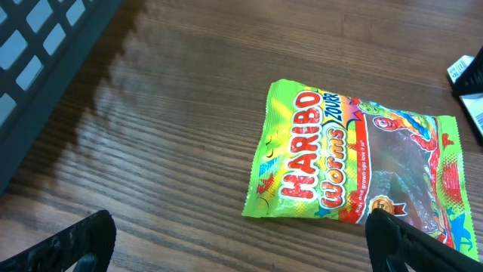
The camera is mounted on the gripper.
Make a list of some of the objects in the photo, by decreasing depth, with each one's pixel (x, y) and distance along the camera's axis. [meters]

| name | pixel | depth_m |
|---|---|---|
| green candy bag | [319, 153] | 0.190 |
| dark gray plastic basket | [44, 43] | 0.185 |

